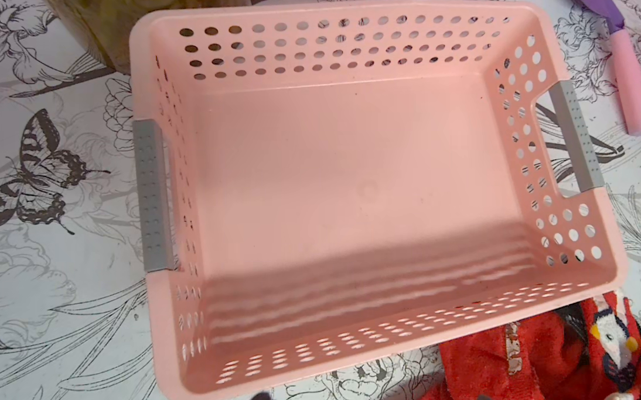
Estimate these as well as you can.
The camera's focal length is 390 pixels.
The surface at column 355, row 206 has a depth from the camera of 31.5 centimetres.
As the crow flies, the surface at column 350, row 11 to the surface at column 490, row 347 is 23.8 centimetres.
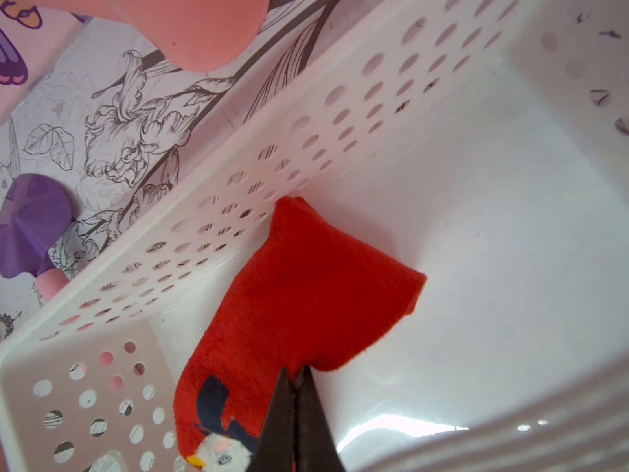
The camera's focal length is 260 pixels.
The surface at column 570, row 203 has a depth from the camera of 13.6 centimetres.
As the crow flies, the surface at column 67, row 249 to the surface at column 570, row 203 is 34.2 centimetres.
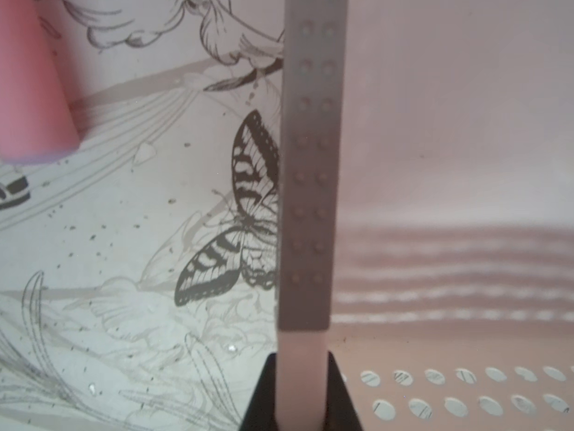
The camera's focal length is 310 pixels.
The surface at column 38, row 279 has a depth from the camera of 14.8 centimetres.
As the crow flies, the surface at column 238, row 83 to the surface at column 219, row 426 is 15.7 centimetres.
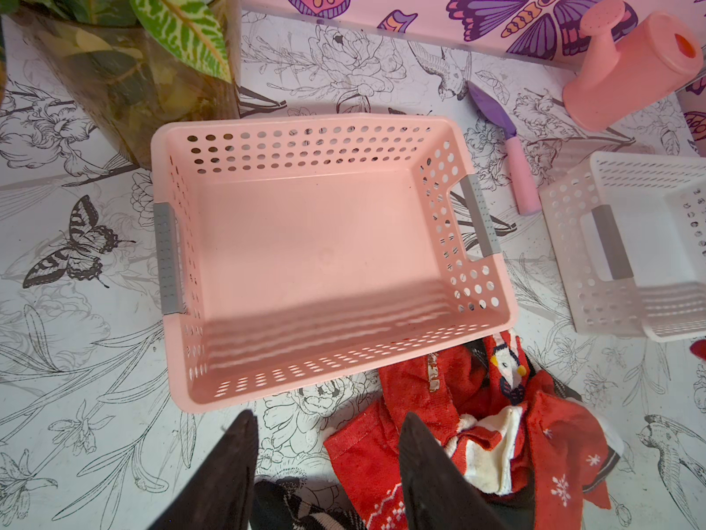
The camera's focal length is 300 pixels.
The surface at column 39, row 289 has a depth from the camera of 24.1 centimetres.
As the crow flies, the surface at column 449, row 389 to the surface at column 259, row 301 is 20.1 centimetres.
